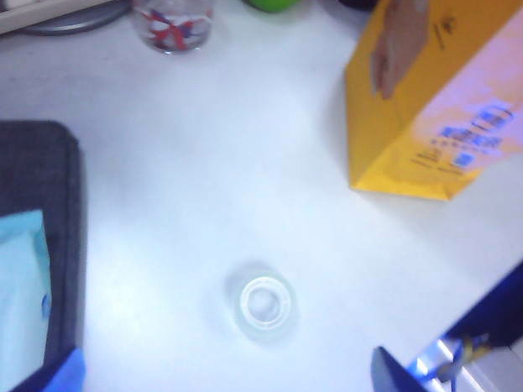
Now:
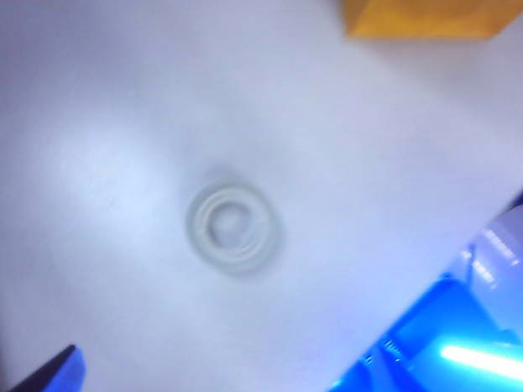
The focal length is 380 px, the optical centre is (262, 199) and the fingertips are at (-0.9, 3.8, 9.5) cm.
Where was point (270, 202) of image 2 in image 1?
[293, 289]
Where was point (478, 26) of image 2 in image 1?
[438, 193]
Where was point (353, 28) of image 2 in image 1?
[356, 182]
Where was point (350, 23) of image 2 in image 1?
[353, 178]
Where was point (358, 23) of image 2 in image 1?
[361, 179]
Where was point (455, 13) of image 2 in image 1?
[422, 183]
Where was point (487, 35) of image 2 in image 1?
[445, 199]
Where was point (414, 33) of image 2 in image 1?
[396, 191]
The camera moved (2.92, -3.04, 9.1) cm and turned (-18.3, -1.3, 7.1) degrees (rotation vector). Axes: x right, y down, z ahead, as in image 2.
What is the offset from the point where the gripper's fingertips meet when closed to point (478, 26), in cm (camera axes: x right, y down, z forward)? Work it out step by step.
Match in image 1: (438, 193)
Lens distortion: small
Without the rotation = (438, 193) rotated by (18.3, 1.3, -7.1) degrees = (451, 41)
Parallax in x = 451 − 478 = -27 px
Pixels from centre = 451 − 262 = 189 px
Depth = (focal length × move right − pixels from centre × move ahead) / parallax = (380 × 2.92 − 189 × 9.1) / (-27) = (1109.6 − 1719.9) / (-27) = -610.3 / (-27) = 22.6 cm
Right of the camera = (x − centre x) × depth / focal length = (478 − 262) × 22.6 / 380 = 12.8 cm
Down from the camera = (y − centre y) × depth / focal length = (26 − 199) × 22.6 / 380 = -10.3 cm
Offset = (right, down, depth) − fingertips = (12.8, -10.3, 22.6) − (-0.9, 3.8, 9.5) = (13.7, -14.1, 13.1) cm
Between the fingers? no
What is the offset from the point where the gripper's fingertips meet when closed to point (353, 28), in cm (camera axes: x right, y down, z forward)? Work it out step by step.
Match in image 1: (356, 182)
Lens distortion: small, but the parallax is too slight for a reliable depth
Estimated depth ≈ 22.4 cm
Right of the camera = (x − centre x) × depth / focal length = (353 − 262) × 22.4 / 380 = 5.4 cm
Down from the camera = (y − centre y) × depth / focal length = (28 − 199) × 22.4 / 380 = -10.1 cm
Offset = (right, down, depth) − fingertips = (5.4, -10.1, 22.4) − (-0.9, 3.8, 9.5) = (6.3, -13.9, 12.9) cm
Between the fingers? no
